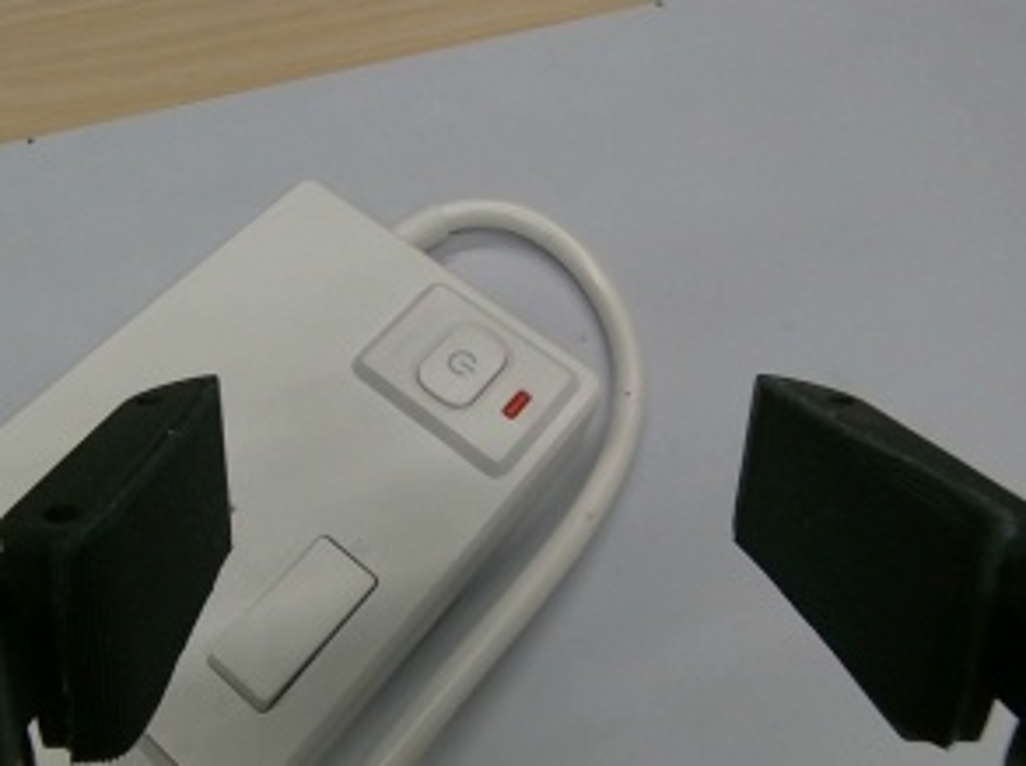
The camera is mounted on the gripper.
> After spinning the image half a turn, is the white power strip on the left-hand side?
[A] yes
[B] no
[B]
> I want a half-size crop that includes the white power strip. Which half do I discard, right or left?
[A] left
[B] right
[B]
